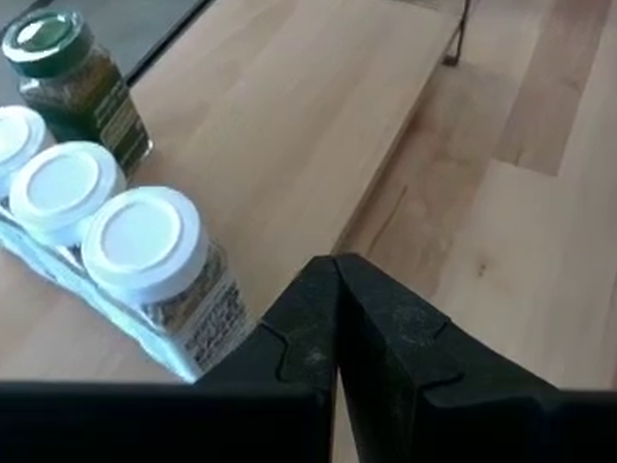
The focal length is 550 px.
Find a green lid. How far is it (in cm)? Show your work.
Location: (46, 38)
Edges: (2, 44), (92, 44)
Size in pixels = 92 - 2 = 90 px
Actual size ~ 4.5 cm
Distance from the camera = focal length * actual size / size in pixels = 550 * 4.5 / 90 = 27.5 cm
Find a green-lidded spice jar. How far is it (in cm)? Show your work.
Location: (73, 87)
Edges: (24, 18), (132, 170)
Size in pixels = sqrt((132 - 24)**2 + (170 - 18)**2) = 186 px
Actual size ~ 10.8 cm
Distance from the camera = focal length * actual size / size in pixels = 550 * 10.8 / 186 = 31.9 cm
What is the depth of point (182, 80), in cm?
41.0
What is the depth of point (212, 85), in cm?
40.2
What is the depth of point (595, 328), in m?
0.31
